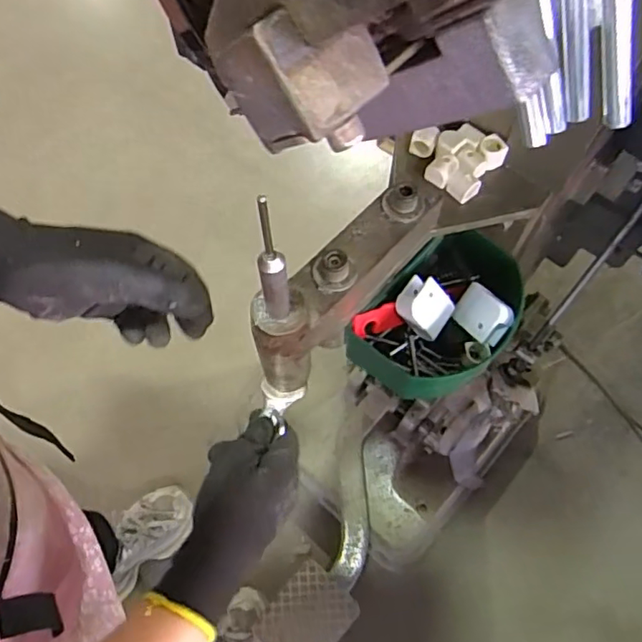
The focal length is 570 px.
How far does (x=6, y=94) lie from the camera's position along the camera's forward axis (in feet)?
6.607

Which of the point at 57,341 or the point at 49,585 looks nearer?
the point at 49,585

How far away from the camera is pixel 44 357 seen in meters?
1.402

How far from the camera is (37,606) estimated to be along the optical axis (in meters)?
0.436

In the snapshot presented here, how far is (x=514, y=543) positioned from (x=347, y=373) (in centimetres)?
55.0

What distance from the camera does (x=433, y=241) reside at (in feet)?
1.558

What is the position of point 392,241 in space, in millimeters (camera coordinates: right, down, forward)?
(53, -59, 421)

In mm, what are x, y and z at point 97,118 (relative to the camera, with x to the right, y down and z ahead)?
(-735, -666, 1864)

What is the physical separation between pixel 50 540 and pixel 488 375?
1.972ft

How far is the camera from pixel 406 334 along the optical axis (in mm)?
478

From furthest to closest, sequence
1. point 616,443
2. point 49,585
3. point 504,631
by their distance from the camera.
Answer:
point 616,443 → point 504,631 → point 49,585

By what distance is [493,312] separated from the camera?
1.469ft

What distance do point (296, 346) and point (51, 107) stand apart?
1979 millimetres

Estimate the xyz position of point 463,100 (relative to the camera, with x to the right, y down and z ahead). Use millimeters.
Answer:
(27, -42, 108)

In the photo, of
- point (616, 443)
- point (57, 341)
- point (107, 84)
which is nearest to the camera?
point (616, 443)

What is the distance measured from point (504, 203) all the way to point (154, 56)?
1.779 meters

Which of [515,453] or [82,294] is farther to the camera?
[515,453]

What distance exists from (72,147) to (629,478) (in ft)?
6.116

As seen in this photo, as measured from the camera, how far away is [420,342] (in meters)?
0.476

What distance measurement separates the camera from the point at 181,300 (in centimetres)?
37.8

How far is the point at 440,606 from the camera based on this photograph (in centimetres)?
120.9

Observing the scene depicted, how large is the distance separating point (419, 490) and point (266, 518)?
0.810 m

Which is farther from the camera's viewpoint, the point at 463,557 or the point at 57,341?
the point at 57,341
